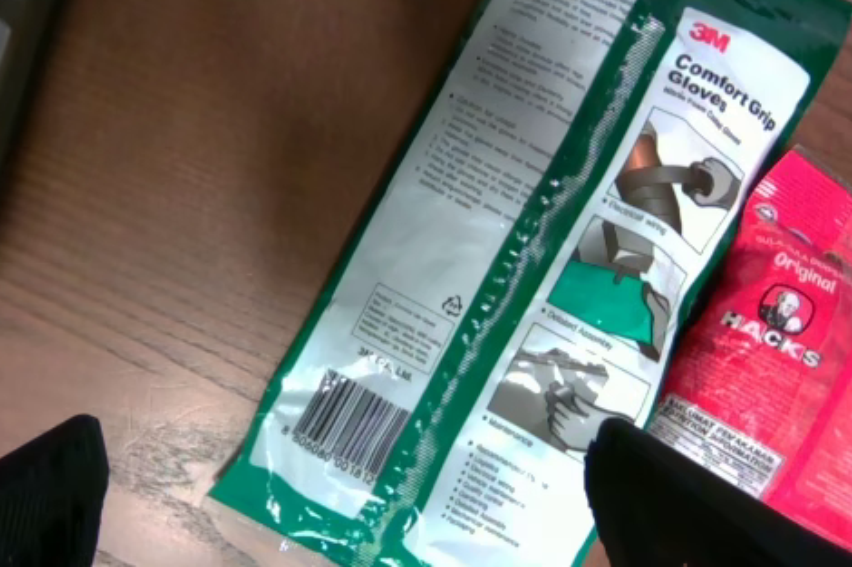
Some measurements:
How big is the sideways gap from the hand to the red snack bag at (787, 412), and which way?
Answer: 16.4 cm to the right to line up with the red snack bag at (787, 412).
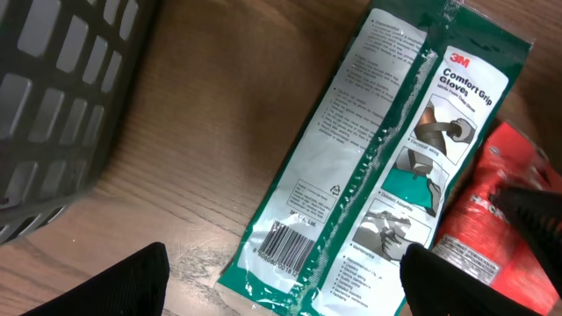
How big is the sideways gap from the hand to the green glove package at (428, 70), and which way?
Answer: 11.8 cm to the right to line up with the green glove package at (428, 70).
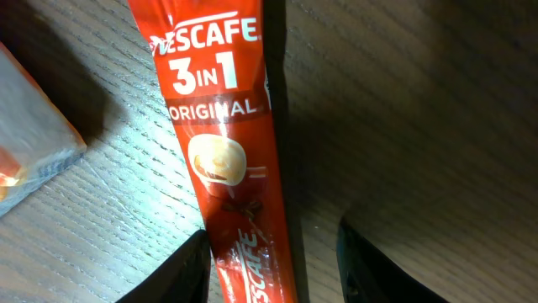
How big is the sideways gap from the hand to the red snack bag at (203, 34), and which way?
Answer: 1.5 cm to the left to line up with the red snack bag at (203, 34).
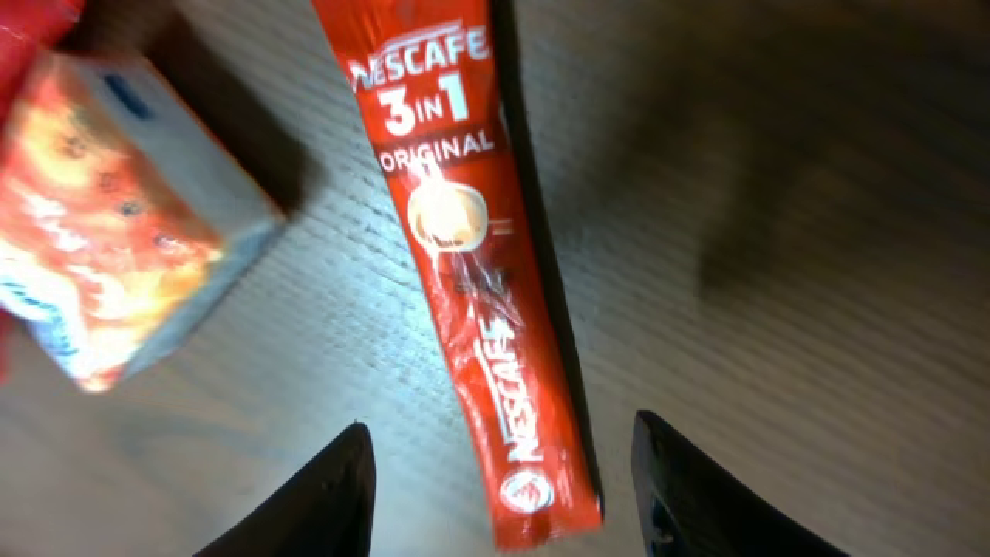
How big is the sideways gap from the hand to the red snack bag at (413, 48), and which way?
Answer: 1.4 cm to the left to line up with the red snack bag at (413, 48).
